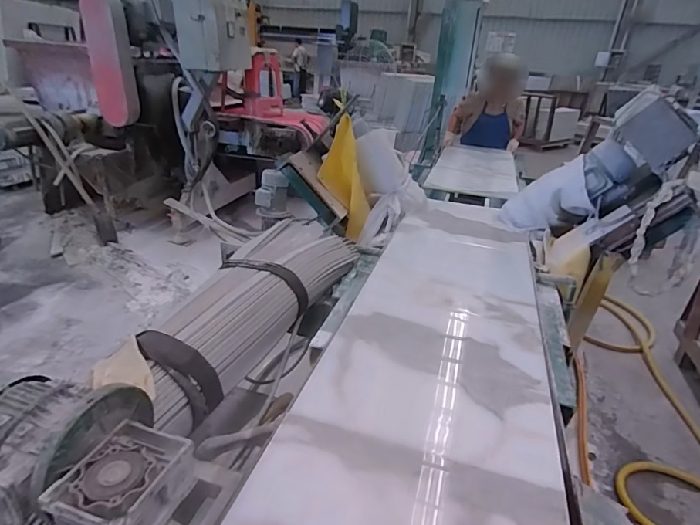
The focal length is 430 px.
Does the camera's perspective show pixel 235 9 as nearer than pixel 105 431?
No

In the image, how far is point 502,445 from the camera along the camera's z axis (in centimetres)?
70.2

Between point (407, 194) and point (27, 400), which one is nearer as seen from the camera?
point (27, 400)

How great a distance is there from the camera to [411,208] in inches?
66.20

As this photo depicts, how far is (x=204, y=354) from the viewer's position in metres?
0.991

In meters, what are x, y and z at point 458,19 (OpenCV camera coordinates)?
(0.579, -1.297, 2.290)

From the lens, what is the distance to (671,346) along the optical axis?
2.148 metres

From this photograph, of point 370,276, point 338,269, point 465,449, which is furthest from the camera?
point 338,269

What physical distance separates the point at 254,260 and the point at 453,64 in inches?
71.38

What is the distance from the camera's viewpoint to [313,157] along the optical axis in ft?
5.384

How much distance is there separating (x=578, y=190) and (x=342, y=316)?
0.954 metres

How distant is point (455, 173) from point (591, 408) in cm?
128.8

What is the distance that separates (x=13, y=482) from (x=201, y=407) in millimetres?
420

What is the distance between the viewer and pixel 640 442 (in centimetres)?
170.7

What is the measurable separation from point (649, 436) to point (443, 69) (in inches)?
80.66

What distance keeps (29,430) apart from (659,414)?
220.3cm

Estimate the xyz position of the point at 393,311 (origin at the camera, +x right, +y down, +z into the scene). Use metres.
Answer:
(0.110, 0.122, 1.064)

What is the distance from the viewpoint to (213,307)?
1109 mm

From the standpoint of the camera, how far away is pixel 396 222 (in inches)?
64.51

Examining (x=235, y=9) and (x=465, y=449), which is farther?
(x=235, y=9)

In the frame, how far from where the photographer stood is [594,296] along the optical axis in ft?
4.616

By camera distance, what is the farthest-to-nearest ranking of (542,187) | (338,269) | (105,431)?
(542,187) → (338,269) → (105,431)

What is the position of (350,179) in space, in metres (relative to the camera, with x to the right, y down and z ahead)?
(0.001, -0.312, 1.617)
